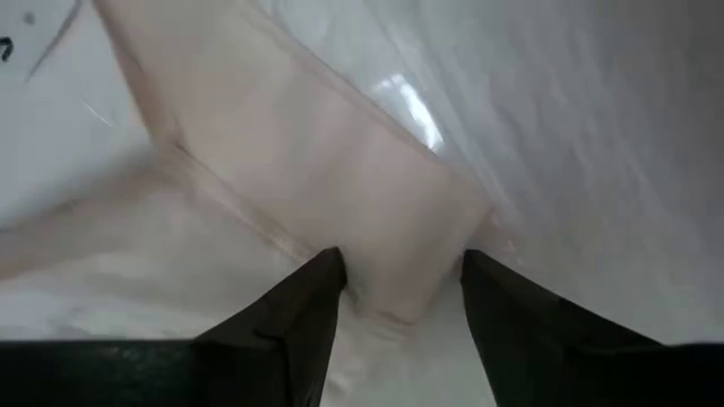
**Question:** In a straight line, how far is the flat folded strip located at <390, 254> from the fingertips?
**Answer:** 0.007 m.

